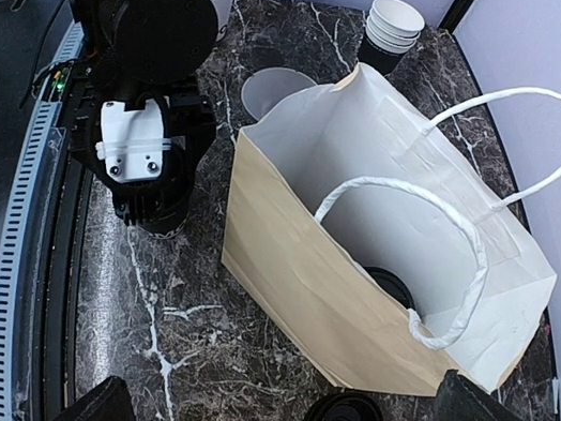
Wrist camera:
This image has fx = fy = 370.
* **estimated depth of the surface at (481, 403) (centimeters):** 7.2
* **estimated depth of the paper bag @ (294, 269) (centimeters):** 25.6
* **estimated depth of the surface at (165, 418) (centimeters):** 35.6
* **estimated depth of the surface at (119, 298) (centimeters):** 40.2
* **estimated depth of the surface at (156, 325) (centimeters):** 39.9
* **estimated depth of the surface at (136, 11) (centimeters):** 14.8
